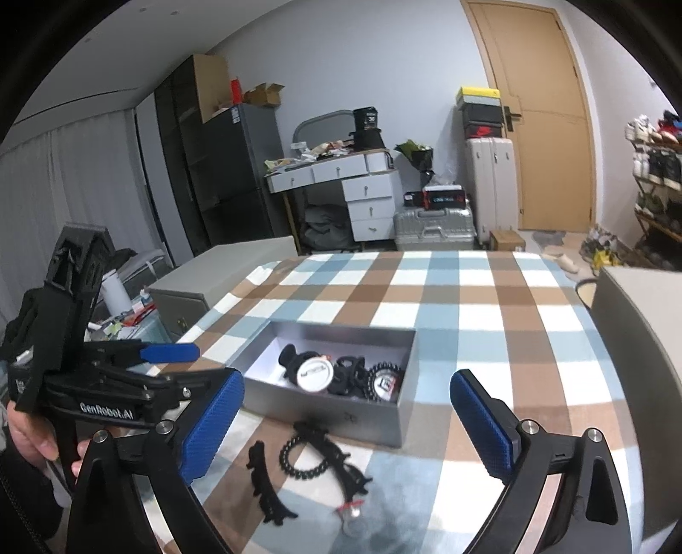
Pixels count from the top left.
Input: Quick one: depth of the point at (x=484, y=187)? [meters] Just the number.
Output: 1.343
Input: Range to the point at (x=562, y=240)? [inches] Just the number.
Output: 59.0
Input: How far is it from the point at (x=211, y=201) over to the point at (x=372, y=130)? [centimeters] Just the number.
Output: 166.2
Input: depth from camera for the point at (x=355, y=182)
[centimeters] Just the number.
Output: 166.1
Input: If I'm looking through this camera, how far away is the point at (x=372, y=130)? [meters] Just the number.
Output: 1.499
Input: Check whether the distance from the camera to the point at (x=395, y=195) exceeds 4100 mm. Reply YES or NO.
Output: NO
